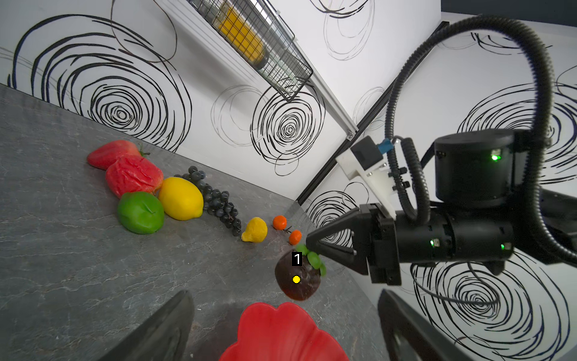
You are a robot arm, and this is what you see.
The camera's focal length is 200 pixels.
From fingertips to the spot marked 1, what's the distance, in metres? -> 0.173
